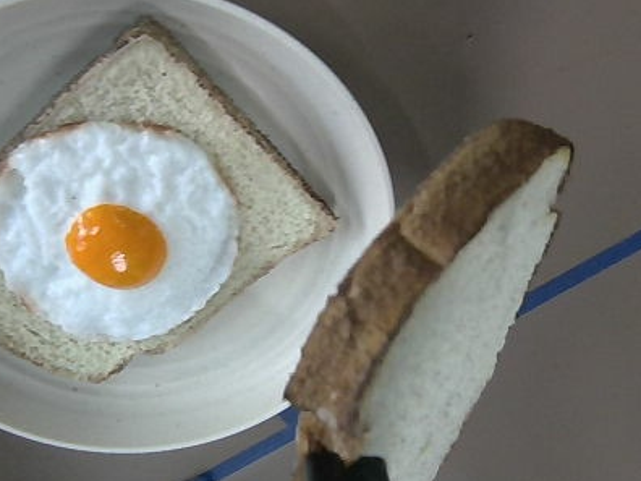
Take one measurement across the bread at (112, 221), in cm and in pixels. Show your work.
Actual span ≈ 10.1 cm
Opposite edges: (26, 128), (204, 321)
Span in pixels = sqrt((204 - 26)^2 + (321 - 128)^2) = 263 px
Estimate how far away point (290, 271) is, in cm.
31.6
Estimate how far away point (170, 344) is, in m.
0.311
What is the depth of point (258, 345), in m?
0.328
